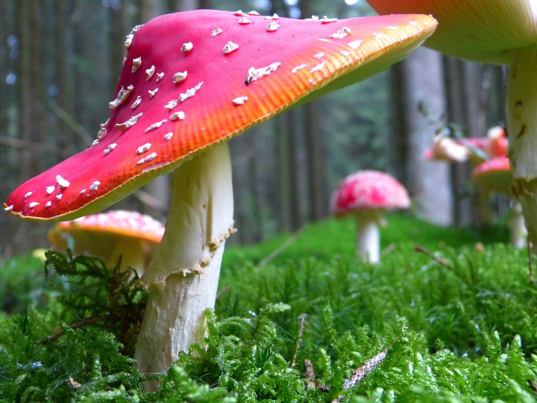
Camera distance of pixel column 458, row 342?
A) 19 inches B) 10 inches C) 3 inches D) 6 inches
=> B
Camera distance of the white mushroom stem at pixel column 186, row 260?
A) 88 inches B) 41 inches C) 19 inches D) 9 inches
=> D
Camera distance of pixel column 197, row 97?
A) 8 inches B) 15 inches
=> A
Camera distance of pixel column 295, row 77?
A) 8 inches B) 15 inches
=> A
